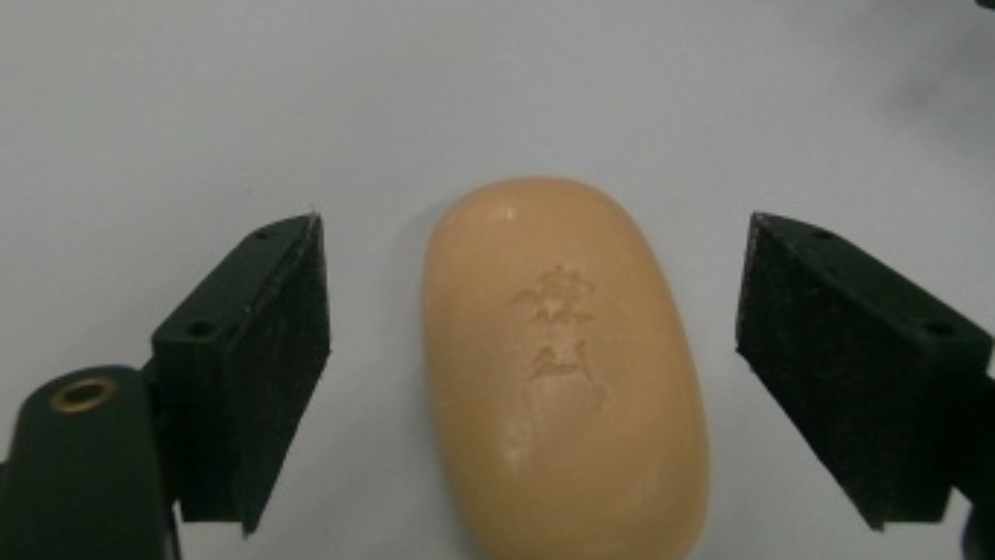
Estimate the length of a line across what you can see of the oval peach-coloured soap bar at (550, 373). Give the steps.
Physical span ≈ 5.8 cm
Endpoints: (427, 373), (692, 373)
Span in pixels = 692 − 427 = 265 px
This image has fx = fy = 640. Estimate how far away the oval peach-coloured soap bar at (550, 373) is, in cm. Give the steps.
Distance from the camera = focal length × physical span / span in pixels = 640 × 5.8 / 265 = 14.0 cm
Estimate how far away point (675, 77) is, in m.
0.20
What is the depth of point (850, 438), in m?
0.07
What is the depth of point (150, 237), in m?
0.17
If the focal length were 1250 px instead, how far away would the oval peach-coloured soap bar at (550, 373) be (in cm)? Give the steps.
Distance from the camera = focal length × physical span / span in pixels = 1250 × 5.8 / 265 = 27.4 cm
